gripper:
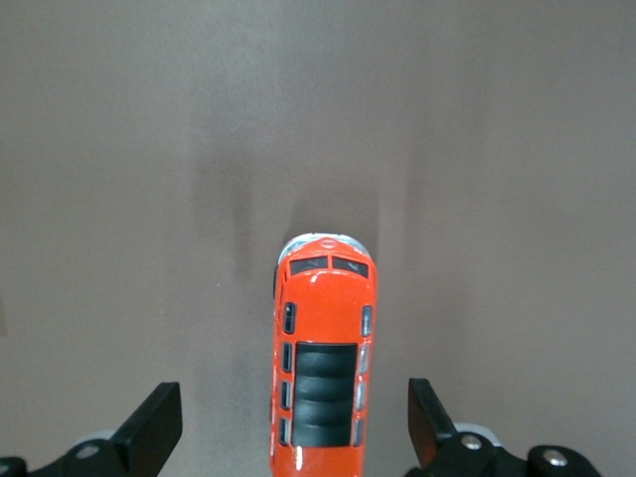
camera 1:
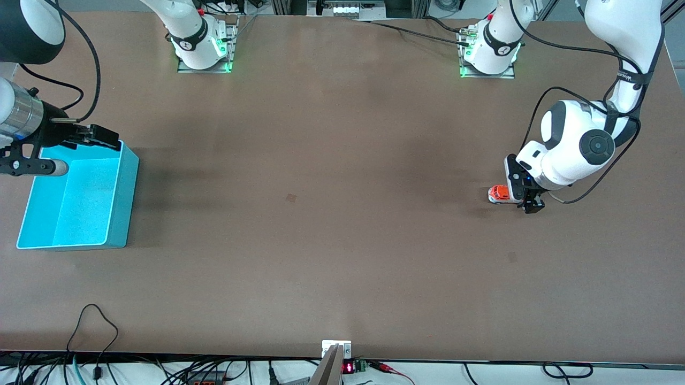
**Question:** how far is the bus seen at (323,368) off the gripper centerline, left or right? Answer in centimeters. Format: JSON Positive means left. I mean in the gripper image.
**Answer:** {"left_cm": -1.1}

